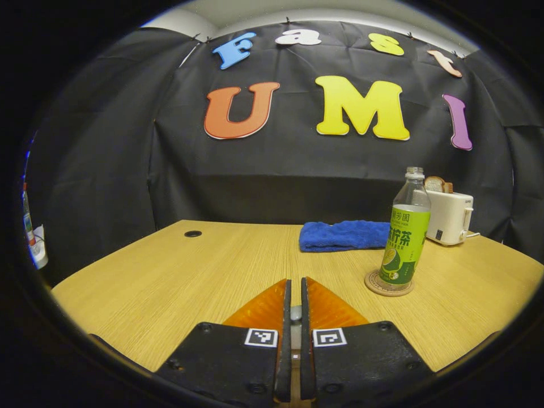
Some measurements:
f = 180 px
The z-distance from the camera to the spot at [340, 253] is 35.8 cm.
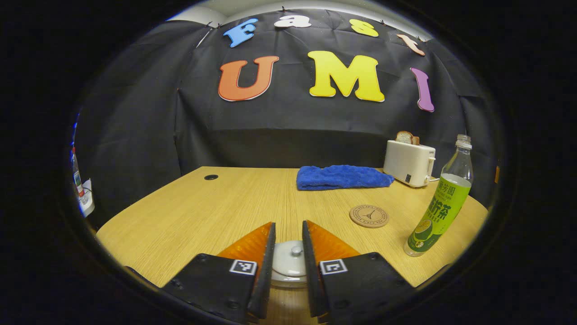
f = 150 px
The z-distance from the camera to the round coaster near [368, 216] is 23.8 cm.
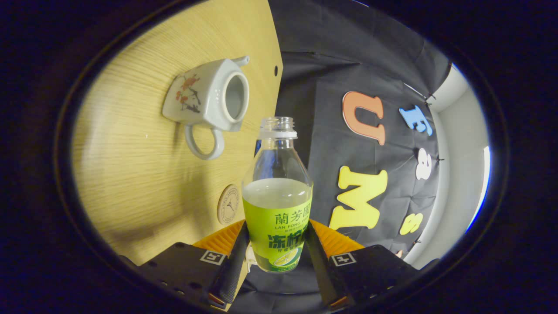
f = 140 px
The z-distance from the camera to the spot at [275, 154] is 11.3 cm.
